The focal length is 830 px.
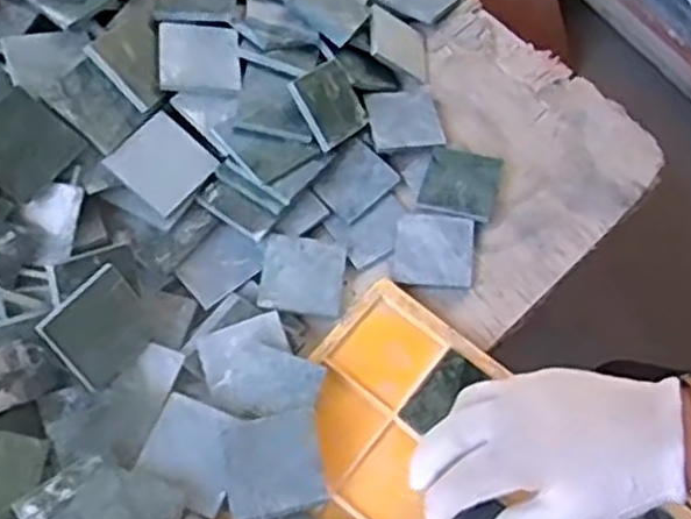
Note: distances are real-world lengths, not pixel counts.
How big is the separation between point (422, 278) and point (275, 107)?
144mm

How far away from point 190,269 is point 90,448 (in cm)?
11.4

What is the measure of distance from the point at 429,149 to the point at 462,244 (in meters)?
0.08

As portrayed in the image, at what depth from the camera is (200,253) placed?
52.8 cm

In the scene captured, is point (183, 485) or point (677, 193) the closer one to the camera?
point (183, 485)

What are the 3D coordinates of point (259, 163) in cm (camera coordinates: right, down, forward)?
(-5.1, -6.1, 52.2)

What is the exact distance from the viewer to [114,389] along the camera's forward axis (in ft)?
1.60

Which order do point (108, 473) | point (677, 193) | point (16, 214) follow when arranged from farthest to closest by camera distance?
point (677, 193), point (16, 214), point (108, 473)

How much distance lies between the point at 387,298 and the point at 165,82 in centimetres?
19.2

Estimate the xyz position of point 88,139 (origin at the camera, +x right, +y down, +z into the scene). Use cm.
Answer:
(-14.8, -7.2, 50.7)

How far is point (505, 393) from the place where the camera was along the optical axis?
396 millimetres

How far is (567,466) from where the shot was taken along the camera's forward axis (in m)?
0.38

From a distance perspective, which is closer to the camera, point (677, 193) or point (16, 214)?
point (16, 214)

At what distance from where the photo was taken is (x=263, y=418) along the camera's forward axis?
454mm

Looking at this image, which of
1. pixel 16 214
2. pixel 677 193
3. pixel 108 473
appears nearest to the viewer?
pixel 108 473

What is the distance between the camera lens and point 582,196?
1.752 feet

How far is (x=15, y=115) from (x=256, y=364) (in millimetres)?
198

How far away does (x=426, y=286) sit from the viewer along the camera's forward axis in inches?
20.15

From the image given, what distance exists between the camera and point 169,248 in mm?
522

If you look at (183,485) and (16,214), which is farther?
(16,214)

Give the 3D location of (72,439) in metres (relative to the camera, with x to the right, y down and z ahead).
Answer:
(-0.141, 0.093, 0.476)

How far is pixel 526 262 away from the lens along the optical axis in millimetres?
518

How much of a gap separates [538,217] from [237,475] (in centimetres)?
24.1
